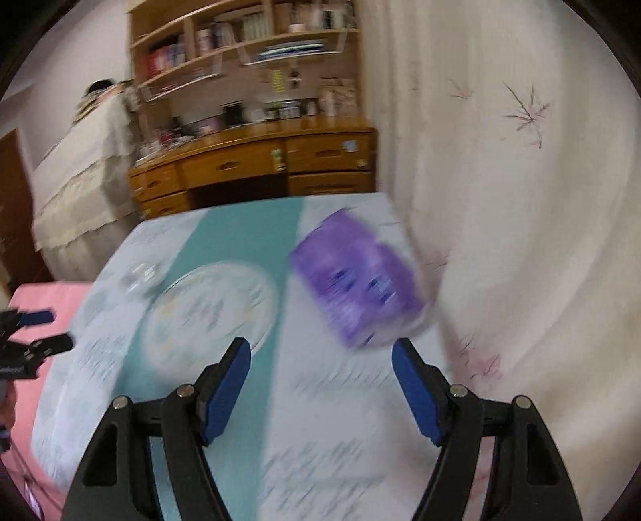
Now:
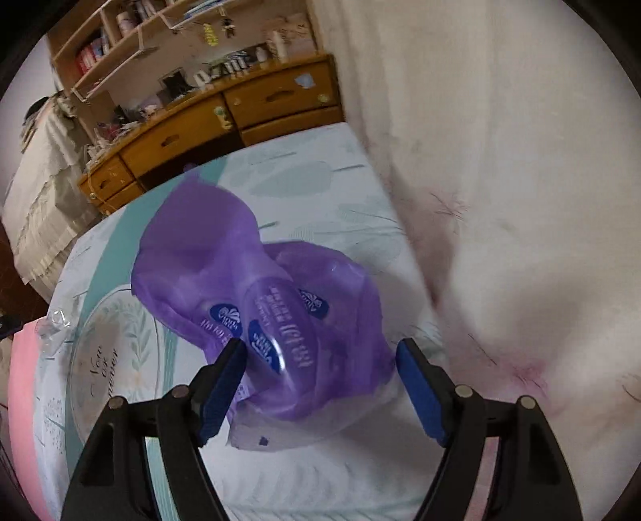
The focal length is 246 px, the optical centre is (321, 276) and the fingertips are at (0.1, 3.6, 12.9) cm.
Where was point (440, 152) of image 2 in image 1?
[441, 222]
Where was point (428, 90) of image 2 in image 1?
[440, 186]
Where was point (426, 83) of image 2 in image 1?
[440, 182]
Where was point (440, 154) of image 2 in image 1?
[440, 223]
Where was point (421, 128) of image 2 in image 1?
[432, 206]
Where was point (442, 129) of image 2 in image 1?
[445, 208]
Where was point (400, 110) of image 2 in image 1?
[422, 192]
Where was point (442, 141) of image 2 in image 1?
[443, 216]
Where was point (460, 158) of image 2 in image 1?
[450, 226]
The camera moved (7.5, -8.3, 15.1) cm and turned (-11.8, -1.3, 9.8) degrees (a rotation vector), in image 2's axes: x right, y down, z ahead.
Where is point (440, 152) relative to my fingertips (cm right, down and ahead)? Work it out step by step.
In image 1: (441, 222)
Lens distortion: too large to triangulate
Depth: about 17.4 cm
Right of the camera: about 10.3 cm
Down from the camera: about -10.7 cm
Offset = (right, down, depth) - fingertips = (10.3, -10.7, 17.4) - (0.1, 3.6, 12.9) = (10.2, -14.3, 4.5) cm
Is that point where the fingertips would close? no
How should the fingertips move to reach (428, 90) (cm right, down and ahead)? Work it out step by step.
In image 1: (440, 186)
Lens distortion: too large to triangulate
Depth: about 15.0 cm
Right of the camera: about 9.2 cm
Down from the camera: about -15.9 cm
Offset = (right, down, depth) - fingertips = (9.2, -15.9, 15.0) - (0.1, 3.6, 12.9) = (9.1, -19.5, 2.1) cm
Is that point where the fingertips would close? no
